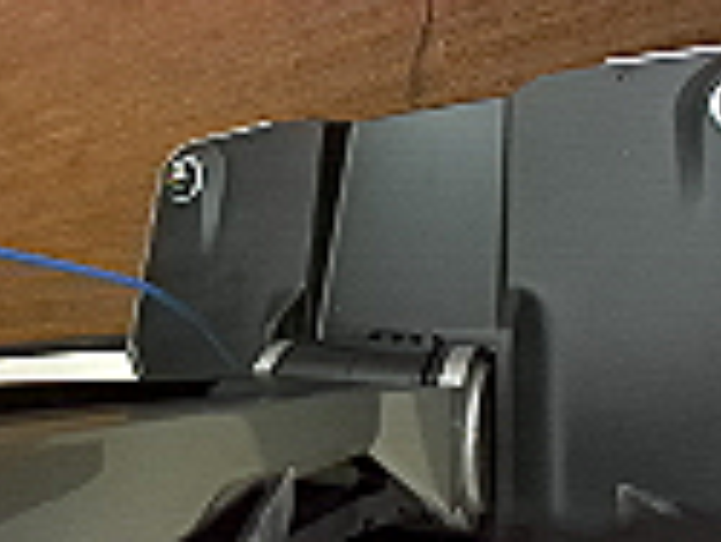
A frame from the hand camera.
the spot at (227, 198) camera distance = 56 cm.
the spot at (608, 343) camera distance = 38 cm.
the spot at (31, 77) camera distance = 121 cm.
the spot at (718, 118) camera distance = 36 cm.
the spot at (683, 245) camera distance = 37 cm.
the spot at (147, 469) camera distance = 16 cm.
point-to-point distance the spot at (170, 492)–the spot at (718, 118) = 41 cm.
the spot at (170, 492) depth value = 17 cm.
